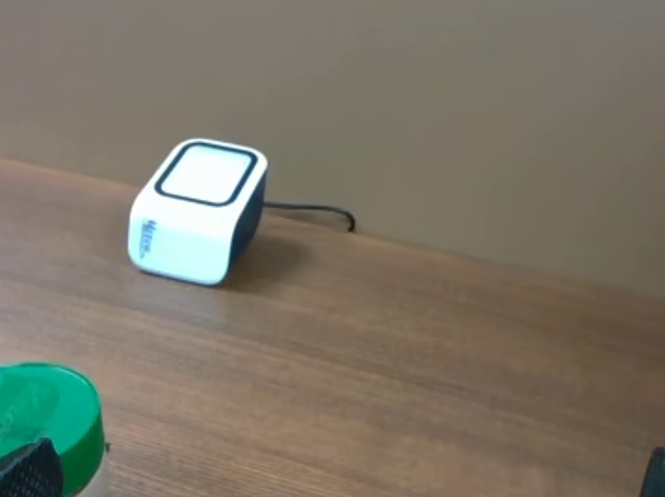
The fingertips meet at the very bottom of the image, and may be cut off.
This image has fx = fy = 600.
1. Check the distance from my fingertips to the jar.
Roughly 19.4 centimetres
